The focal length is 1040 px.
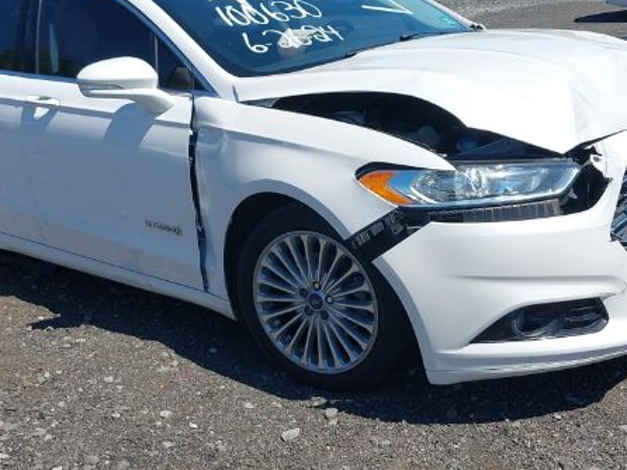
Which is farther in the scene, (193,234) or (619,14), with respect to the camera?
(619,14)

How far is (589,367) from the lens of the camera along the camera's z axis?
4.11 meters

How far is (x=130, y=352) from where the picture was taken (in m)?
4.62

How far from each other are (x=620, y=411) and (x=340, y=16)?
7.00ft

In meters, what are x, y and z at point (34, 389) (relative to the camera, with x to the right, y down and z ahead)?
(-1.16, 0.64, 4.36)

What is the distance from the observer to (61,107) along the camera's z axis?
4.69 meters

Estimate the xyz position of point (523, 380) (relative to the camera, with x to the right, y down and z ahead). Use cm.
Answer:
(82, 57, 406)

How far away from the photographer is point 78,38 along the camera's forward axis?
4.79 meters

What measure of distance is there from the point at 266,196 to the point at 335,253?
1.19 feet

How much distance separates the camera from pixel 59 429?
13.1ft

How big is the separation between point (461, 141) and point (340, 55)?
93 cm

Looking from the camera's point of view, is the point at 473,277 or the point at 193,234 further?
the point at 193,234

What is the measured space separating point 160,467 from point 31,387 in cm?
98

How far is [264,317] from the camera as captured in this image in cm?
411

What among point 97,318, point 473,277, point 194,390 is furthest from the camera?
point 97,318

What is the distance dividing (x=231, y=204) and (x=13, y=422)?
3.96 feet

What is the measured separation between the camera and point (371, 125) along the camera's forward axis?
12.4ft

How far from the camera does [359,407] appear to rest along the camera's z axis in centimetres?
392

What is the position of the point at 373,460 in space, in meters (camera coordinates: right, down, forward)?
(0.20, 0.77, 3.58)

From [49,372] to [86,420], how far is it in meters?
0.53

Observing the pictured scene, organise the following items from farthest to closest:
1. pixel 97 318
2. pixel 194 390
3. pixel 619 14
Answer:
1. pixel 619 14
2. pixel 97 318
3. pixel 194 390

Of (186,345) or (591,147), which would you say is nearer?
(591,147)

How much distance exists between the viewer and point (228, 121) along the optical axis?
4.02 m
